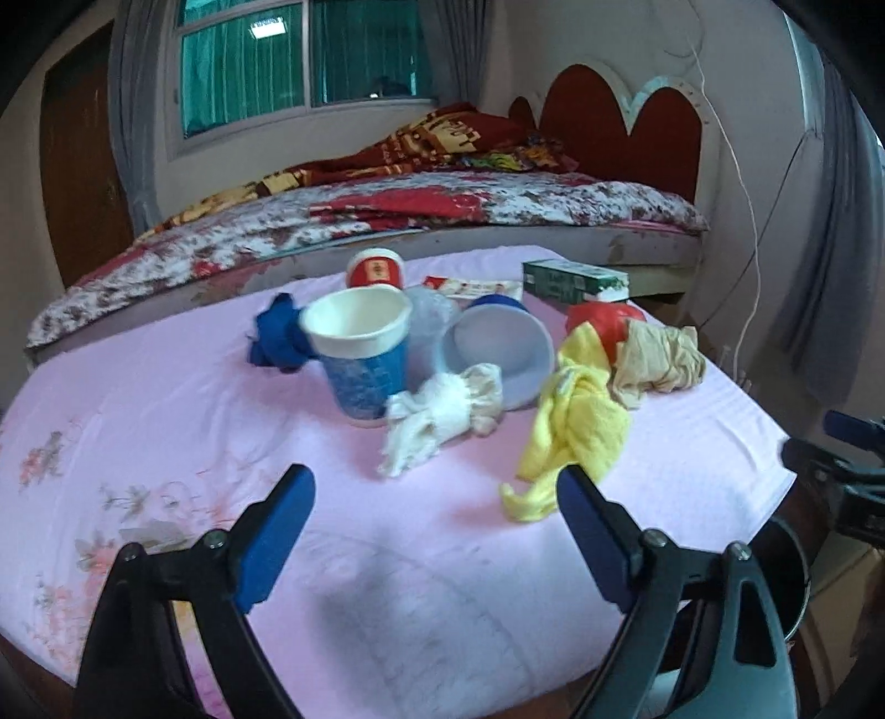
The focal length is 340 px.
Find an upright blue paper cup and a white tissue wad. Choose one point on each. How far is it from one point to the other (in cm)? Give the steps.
Upright blue paper cup: pixel (360, 354), depth ~ 20.0 cm
White tissue wad: pixel (437, 426), depth ~ 20.7 cm
Gap across the image ~ 6.4 cm
Depth gap = 20.7 - 20.0 = 0.7 cm
Total distance = sqrt(gap across the image**2 + depth gap**2) = sqrt(6.4**2 + 0.7**2) = 6.4 cm
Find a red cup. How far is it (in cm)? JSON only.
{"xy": [375, 270], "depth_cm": 34.5}
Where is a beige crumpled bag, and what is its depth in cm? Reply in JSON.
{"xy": [659, 354], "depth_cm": 22.9}
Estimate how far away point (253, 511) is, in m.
0.082
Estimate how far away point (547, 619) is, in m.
0.131
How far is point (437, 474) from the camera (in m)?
0.210
